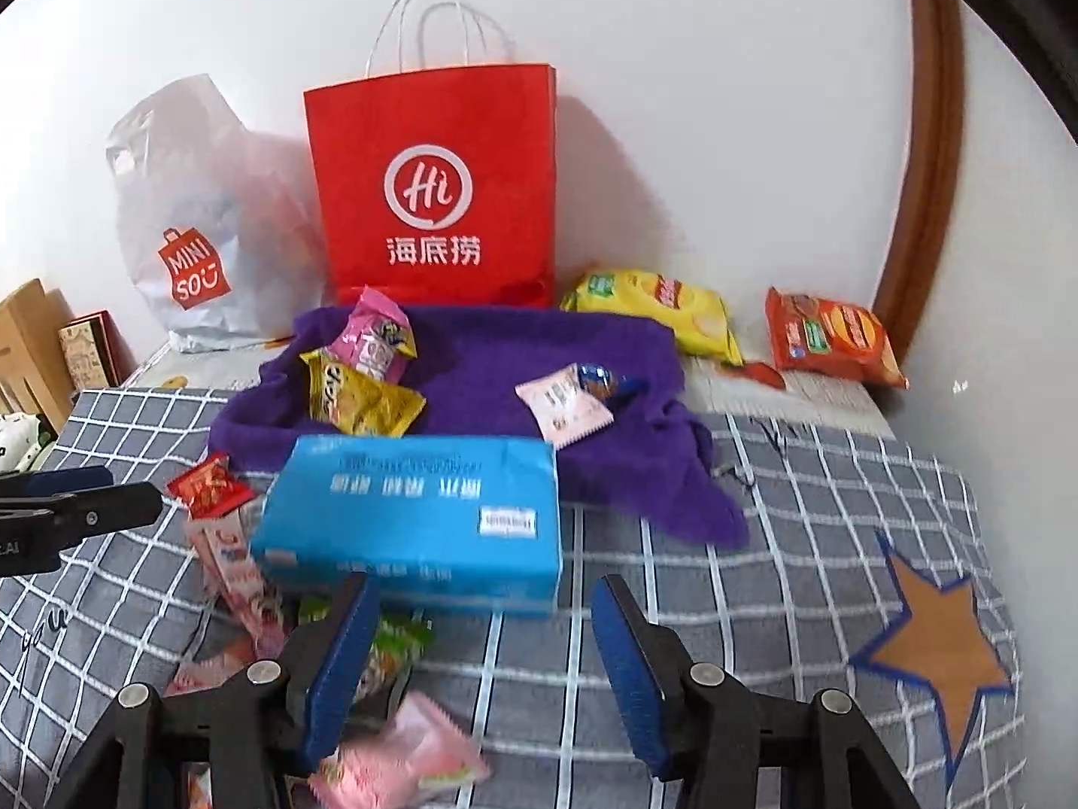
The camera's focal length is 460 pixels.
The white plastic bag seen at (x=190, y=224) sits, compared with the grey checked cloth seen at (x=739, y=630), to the left in the photo.
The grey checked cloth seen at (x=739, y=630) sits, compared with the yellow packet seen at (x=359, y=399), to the right in the photo.
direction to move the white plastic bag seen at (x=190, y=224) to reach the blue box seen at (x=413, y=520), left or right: right
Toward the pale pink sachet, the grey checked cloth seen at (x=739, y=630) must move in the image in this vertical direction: up.
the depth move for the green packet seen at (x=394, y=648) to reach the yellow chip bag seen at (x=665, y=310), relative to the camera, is farther
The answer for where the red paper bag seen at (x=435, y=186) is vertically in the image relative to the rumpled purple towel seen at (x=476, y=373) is up.
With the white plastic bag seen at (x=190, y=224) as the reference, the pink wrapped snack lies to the right in the picture.
